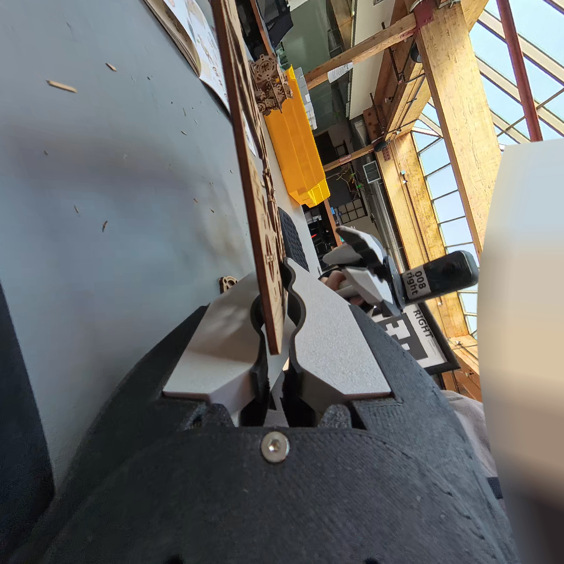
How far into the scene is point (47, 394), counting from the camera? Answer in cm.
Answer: 7.2 centimetres
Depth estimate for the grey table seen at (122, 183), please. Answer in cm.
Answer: 12.2 centimetres
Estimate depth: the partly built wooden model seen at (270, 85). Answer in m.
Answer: 0.464 metres
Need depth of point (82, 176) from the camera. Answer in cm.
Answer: 10.2 centimetres
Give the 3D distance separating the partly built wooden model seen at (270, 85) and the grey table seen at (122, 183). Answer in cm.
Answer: 48.2 centimetres
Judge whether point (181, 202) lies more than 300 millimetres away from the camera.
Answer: No
